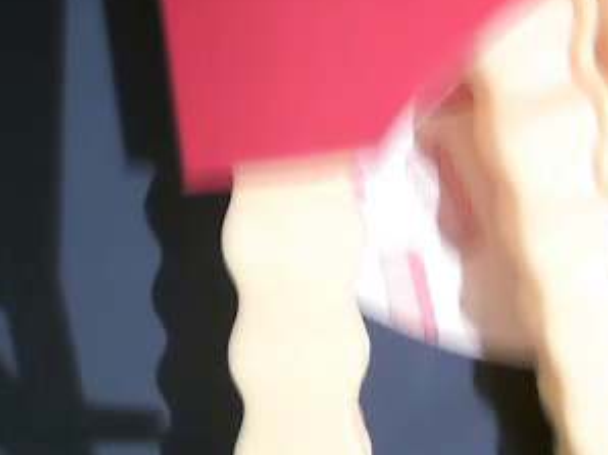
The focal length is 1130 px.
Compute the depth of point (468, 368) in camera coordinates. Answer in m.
0.136
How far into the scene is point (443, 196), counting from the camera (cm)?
13.2
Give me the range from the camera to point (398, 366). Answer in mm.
137
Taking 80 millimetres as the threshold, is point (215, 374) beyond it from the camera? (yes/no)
yes
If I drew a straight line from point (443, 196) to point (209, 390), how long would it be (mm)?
36
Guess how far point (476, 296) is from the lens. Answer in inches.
5.2
